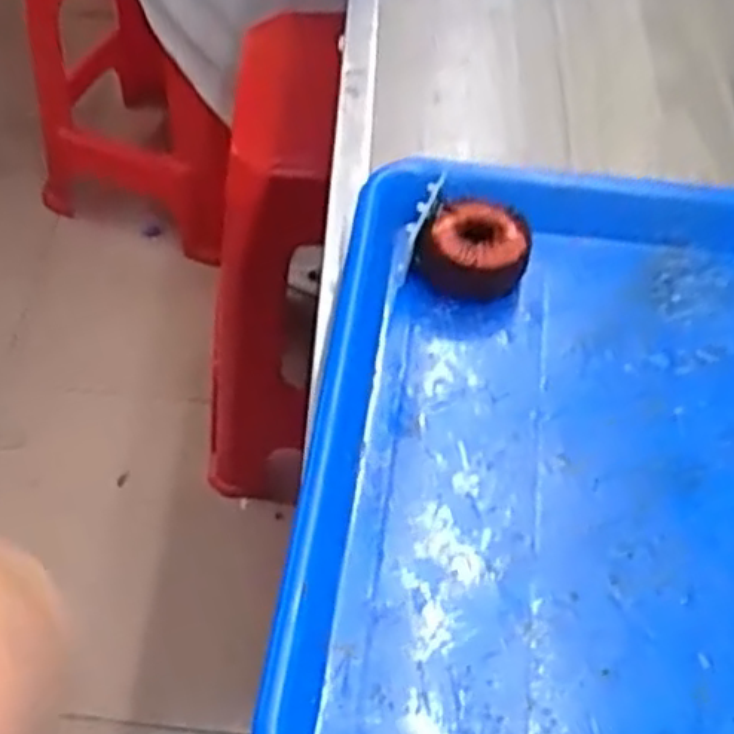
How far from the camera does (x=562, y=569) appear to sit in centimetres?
35.4

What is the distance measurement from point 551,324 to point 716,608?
15.6 cm

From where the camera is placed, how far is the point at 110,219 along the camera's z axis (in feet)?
5.163

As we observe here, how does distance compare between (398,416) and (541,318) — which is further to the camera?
(541,318)

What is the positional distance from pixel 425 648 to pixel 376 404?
4.61 inches

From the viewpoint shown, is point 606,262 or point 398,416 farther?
point 606,262

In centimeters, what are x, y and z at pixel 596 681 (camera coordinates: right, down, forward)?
(8.4, 11.7, 32.1)

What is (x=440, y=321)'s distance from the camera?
1.452ft

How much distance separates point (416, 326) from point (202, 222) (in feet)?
3.705

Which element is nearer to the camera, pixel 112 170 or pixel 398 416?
pixel 398 416

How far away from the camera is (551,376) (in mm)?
426

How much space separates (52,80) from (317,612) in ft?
4.574

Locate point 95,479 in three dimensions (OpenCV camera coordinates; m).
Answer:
(-0.386, 0.162, 1.225)

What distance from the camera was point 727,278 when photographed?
470 millimetres

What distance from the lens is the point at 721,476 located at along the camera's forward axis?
39.0 cm

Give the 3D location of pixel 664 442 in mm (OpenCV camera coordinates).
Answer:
(127, 36, 400)

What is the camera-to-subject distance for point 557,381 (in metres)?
0.423

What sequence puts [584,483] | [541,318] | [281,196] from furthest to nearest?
[281,196] > [541,318] > [584,483]

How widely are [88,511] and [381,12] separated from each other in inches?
31.77

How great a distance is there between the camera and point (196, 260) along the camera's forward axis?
1.562 meters

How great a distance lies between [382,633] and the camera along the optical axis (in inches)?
12.77

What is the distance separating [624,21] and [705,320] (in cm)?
26.0

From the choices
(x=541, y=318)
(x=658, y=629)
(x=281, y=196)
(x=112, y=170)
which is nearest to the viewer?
(x=658, y=629)
